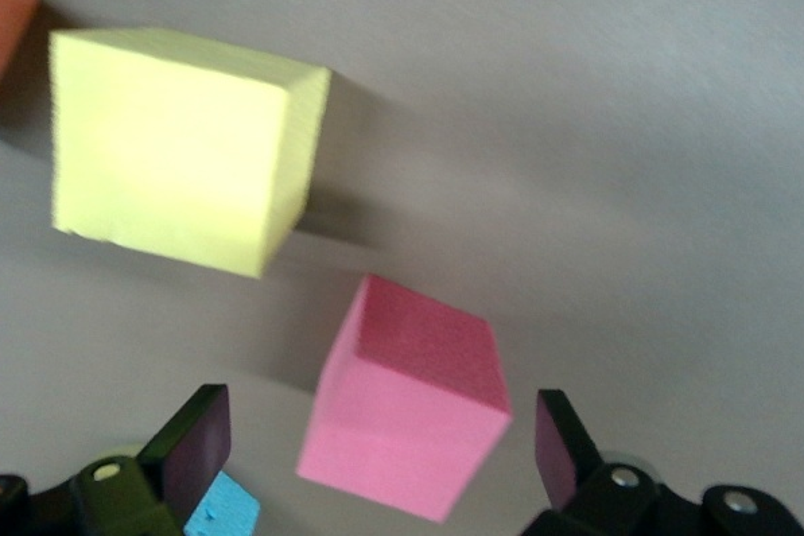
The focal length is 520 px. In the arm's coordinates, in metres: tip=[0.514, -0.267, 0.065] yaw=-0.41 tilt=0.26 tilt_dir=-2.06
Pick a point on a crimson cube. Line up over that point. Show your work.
Crimson cube: at (406, 399)
Going straight down, the gripper lands at: (386, 386)
Offset right in the picture ≈ 0.006 m
Offset up in the picture ≈ -0.005 m
Picture right, in the arm's axes = (cos(yaw), sin(yaw)) = (cos(-0.41), sin(-0.41)) = (0.917, -0.399)
Picture up, in the arm's axes = (-sin(yaw), cos(yaw)) = (0.399, 0.917)
Move = offset right × picture right + offset up × picture up = 0.006 × (0.917, -0.399) + (-0.005) × (0.399, 0.917) = (0.004, -0.007) m
New position = tip + move = (0.514, -0.267) + (0.004, -0.007) = (0.518, -0.274) m
Length of the move = √(0.004² + (-0.007)²) = 0.008 m
Already lined up (within 0.02 m)? 0.008 < 0.02, so yes
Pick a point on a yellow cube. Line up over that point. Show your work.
Yellow cube: at (185, 147)
Going straight down, the gripper lands at: (386, 386)
Offset right in the picture ≈ -0.053 m
Offset up in the picture ≈ 0.085 m
Picture right, in the arm's axes = (cos(yaw), sin(yaw)) = (cos(-0.41), sin(-0.41)) = (0.917, -0.399)
Picture up, in the arm's axes = (-sin(yaw), cos(yaw)) = (0.399, 0.917)
Move = offset right × picture right + offset up × picture up = -0.053 × (0.917, -0.399) + 0.085 × (0.399, 0.917) = (-0.015, 0.099) m
New position = tip + move = (0.514, -0.267) + (-0.015, 0.099) = (0.499, -0.168) m
Length of the move = √((-0.015)² + 0.099²) = 0.100 m
Already lined up (within 0.02 m)? 0.100 ≥ 0.02, so no
